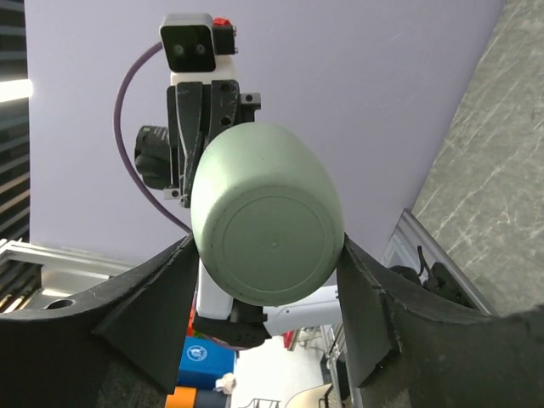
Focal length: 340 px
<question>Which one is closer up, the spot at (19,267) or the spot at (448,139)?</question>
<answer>The spot at (448,139) is nearer the lens.</answer>
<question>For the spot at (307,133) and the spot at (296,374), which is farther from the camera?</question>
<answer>The spot at (296,374), it's more distant.</answer>
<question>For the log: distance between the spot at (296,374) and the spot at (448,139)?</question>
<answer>Looks like 257.3cm.</answer>
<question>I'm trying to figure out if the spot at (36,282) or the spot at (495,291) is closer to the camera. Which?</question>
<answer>The spot at (495,291) sits closer.</answer>
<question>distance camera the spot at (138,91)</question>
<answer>Close to 66.4cm.</answer>
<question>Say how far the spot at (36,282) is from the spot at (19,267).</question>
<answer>Just about 26.8cm.</answer>
